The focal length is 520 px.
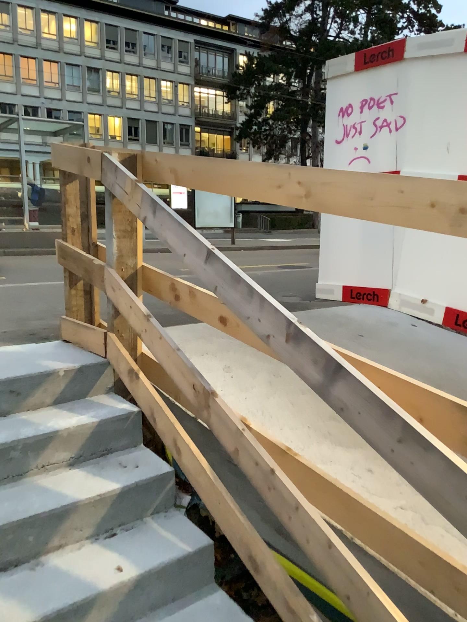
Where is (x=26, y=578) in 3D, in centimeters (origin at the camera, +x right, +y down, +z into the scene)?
(-67, 89, 168)

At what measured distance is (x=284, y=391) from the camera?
2598mm

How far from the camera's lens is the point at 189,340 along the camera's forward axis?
123 inches

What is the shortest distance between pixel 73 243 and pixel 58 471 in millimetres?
1230

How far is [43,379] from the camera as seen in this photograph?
228 cm

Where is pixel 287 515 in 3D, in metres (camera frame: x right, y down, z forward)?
(0.16, 0.63, 1.54)

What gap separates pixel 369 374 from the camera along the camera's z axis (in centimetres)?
138

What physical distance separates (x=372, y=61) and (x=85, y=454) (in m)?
3.73

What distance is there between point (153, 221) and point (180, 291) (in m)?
0.34

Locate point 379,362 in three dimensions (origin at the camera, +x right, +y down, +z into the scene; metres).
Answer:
(0.89, 0.35, 3.12)

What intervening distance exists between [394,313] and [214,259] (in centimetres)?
288

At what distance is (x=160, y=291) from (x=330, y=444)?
0.97 m

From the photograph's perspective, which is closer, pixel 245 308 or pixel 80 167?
pixel 245 308

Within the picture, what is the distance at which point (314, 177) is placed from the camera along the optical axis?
60.2 inches

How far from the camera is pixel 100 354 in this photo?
2.53m

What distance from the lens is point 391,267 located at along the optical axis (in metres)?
4.30

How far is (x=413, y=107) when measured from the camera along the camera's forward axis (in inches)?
155

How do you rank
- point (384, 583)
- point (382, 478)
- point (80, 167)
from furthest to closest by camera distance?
point (80, 167)
point (382, 478)
point (384, 583)

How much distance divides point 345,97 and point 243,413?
330 centimetres

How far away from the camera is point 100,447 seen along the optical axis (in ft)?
7.11

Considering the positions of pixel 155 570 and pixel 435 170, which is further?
pixel 435 170

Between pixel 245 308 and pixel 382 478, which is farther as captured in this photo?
pixel 382 478

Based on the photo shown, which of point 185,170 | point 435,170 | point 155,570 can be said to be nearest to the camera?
point 155,570
